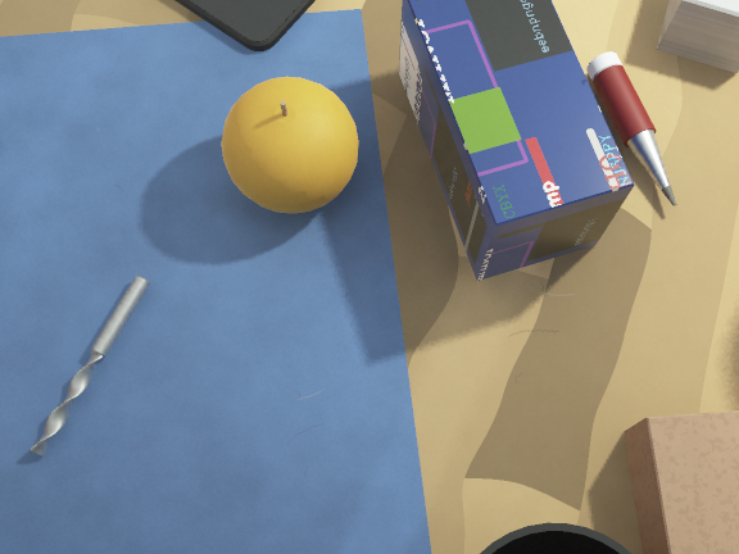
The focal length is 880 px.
- How much more distant from the viewpoint is pixel (x=182, y=22) than the box near (x=508, y=118)? Roughly is fine. Write numbers in words.
- one hundred three millimetres
- How much more distant from the viewpoint is the marker near (x=629, y=117) than pixel (x=447, y=96)? Roughly is fine. Write numbers in words.
- sixty millimetres
- How much more distant from the viewpoint is pixel (x=243, y=37) than pixel (x=529, y=85)? Roughly is fine. Write numbers in words.
- eighty-five millimetres
- How far from the camera would you say pixel (x=46, y=235) is? Roughly is fine. Write numbers in words.
- four hundred fifty-four millimetres
- Distance of pixel (x=413, y=125) from camera < 850 millimetres?
- yes
- is pixel (x=638, y=260) further away than 1000 millimetres from cam
- no
